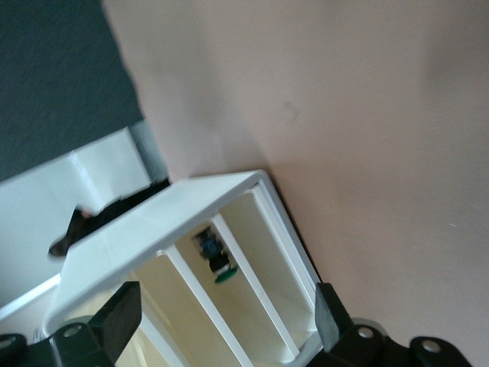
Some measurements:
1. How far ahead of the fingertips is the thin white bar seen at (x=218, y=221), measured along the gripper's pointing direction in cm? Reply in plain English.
About 20.4 cm along the axis.
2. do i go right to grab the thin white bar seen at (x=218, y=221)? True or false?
false
